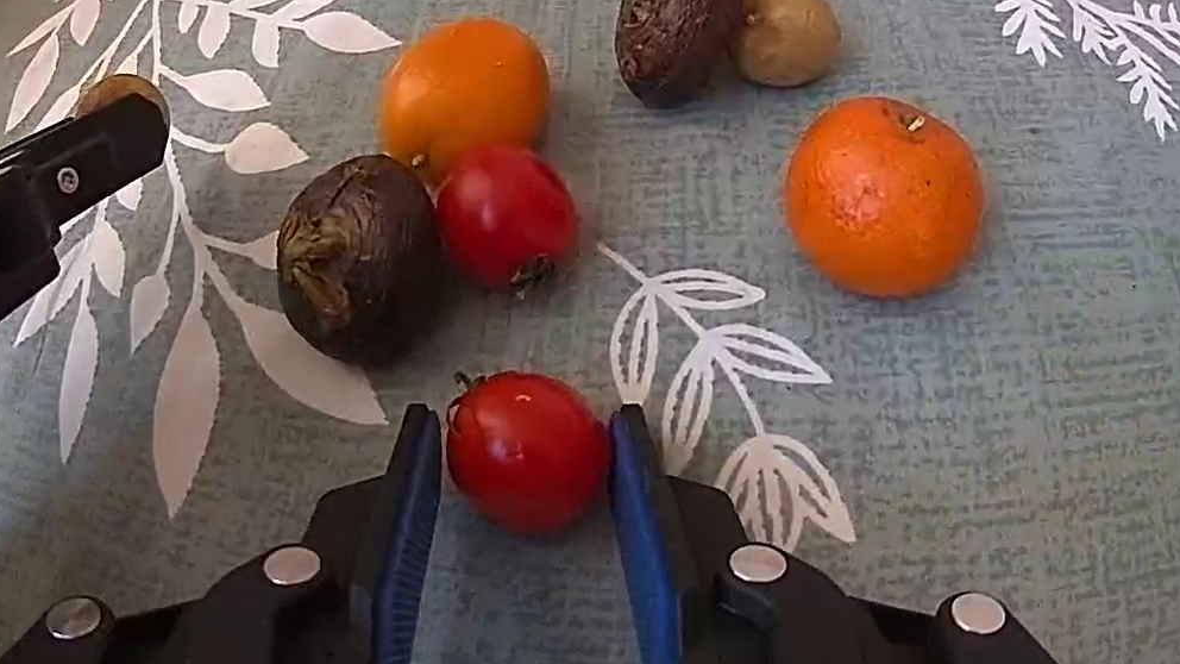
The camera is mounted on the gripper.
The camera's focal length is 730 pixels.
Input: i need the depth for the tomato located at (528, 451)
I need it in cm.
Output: 11.0 centimeters.
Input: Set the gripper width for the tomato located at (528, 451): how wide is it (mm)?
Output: 28 millimeters.
